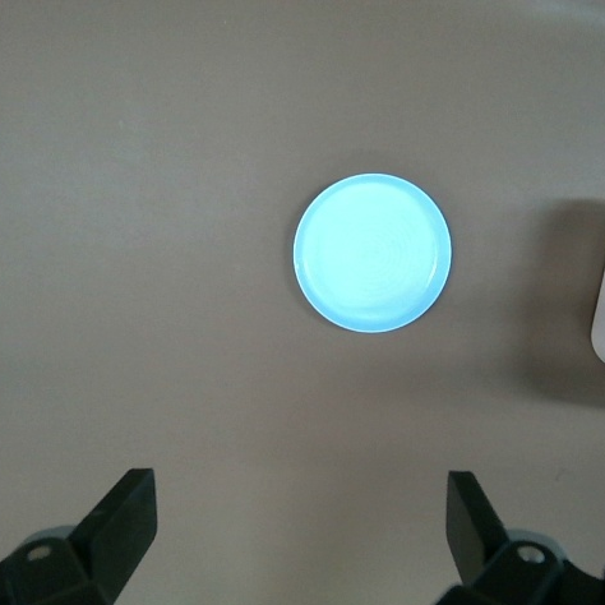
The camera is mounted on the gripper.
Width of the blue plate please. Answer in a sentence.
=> It measures about 0.187m.
